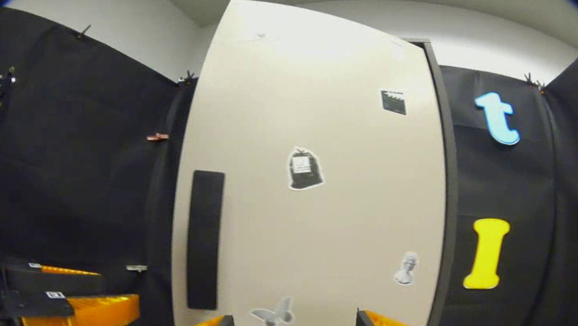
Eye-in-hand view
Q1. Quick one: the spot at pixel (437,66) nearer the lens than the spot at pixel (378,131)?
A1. no

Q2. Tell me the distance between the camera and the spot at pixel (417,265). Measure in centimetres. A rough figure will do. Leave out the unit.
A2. 26

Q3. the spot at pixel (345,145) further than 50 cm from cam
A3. no

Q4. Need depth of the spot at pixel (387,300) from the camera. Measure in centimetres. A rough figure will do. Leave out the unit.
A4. 24

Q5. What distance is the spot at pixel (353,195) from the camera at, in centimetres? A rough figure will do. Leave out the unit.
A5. 27

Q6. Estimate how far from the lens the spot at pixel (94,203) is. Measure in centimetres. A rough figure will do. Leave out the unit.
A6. 93

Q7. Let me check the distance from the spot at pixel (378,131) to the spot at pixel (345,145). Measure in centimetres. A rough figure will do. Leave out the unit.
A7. 5

